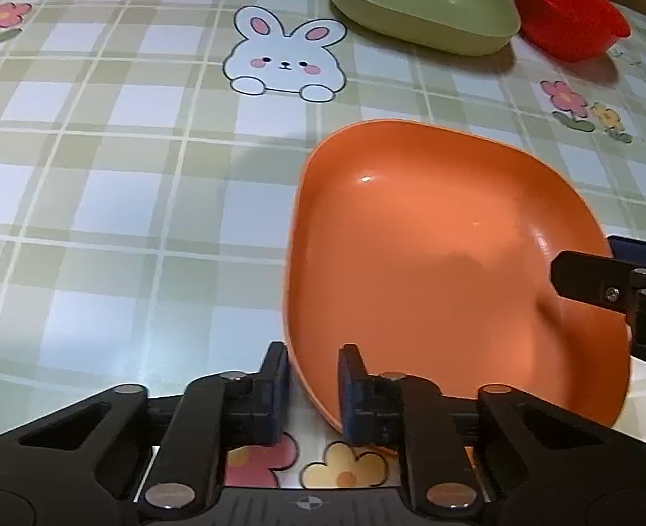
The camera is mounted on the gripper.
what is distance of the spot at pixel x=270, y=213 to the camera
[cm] 20.0 centimetres
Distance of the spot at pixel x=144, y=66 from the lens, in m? 0.232 metres
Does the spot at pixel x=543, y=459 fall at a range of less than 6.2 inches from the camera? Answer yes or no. yes
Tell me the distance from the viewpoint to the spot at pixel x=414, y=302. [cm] 19.4 centimetres
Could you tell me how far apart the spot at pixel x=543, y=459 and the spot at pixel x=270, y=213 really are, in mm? 153 millimetres
